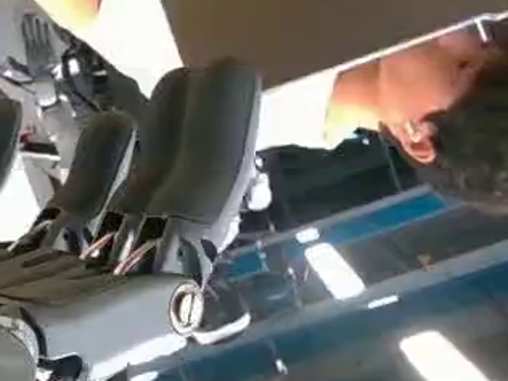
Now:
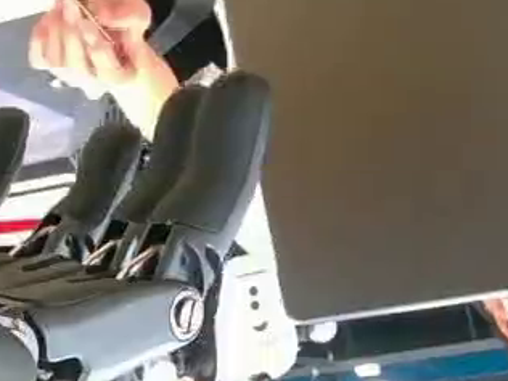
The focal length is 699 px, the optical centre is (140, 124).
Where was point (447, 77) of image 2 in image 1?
out of view
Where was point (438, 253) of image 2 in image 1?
[312, 36]
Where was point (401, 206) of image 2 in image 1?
[280, 5]
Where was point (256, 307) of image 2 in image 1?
hidden
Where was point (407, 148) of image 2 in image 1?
out of view
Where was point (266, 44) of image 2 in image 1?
out of view
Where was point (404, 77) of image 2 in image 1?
out of view
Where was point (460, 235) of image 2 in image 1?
[328, 19]
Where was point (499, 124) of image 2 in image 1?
out of view
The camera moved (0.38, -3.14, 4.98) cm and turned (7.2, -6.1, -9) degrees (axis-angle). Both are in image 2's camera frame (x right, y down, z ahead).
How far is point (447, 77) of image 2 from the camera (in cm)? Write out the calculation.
In image 1: out of view, so can't triangulate
Estimated depth ≈ 26.7 cm
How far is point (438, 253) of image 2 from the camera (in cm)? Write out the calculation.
In image 1: (312, 36)
Lens distortion: small
Without the rotation = (312, 36) rotated by (-7.2, 6.1, 9) degrees = (397, 157)
Shift in y = 157 - 253 = -96 px
Pixels from centre = 157 - 124 = 33 px
Depth = (focal length · move down - pixels from centre · move ahead) / shift = (699 · (-3.14) - 33 · 4.98) / (-96) = (-2194.86 - 164.34) / (-96) = -2359.2 / (-96) = 24.6 cm
